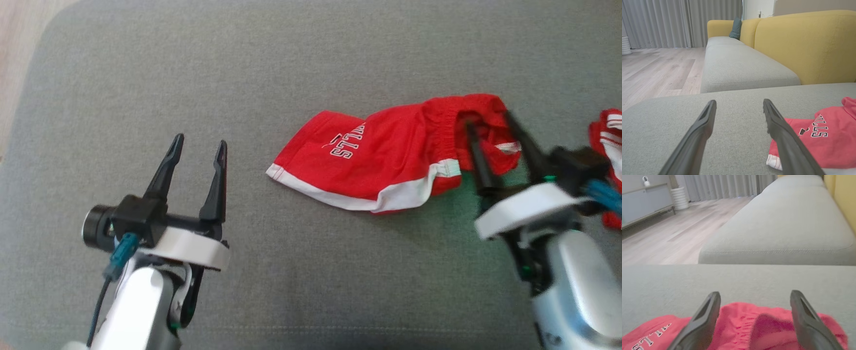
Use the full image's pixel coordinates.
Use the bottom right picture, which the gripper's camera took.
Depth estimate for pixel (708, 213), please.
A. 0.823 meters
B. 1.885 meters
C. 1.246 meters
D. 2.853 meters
D.
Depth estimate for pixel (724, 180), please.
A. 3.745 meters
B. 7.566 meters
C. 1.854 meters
A.
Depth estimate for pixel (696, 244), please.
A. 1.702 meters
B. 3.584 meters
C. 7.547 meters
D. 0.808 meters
A.
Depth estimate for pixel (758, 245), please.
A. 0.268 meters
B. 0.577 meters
B.
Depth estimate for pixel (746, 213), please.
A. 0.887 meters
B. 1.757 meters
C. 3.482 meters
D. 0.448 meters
A.
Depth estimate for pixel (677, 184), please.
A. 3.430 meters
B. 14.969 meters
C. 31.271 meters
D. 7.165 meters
A.
